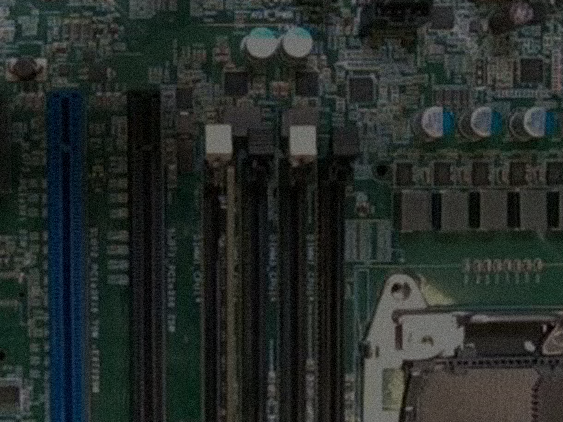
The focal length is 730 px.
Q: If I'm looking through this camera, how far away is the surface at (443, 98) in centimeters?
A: about 20.3 cm
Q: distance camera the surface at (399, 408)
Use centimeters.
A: about 20.2 cm
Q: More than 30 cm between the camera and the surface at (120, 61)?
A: nope
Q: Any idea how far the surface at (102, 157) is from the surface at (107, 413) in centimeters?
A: about 6.9 cm
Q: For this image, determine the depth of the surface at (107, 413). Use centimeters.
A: about 19.0 cm
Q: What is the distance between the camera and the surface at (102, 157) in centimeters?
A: about 18.9 cm
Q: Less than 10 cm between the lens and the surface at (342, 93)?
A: nope
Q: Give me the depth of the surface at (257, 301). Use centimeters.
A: about 19.5 cm
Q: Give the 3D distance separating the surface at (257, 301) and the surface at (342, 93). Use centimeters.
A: about 6.0 cm
